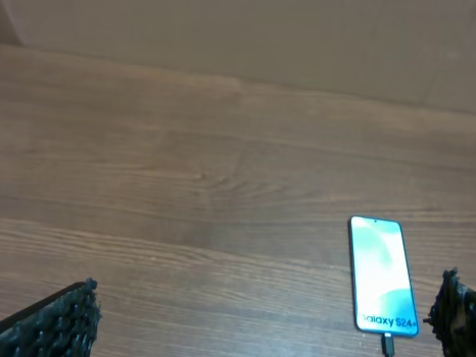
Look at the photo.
Is the phone right of the gripper or left of it?
right

how far ahead along the gripper direction is the phone
In meters, please. Number only.
0.244

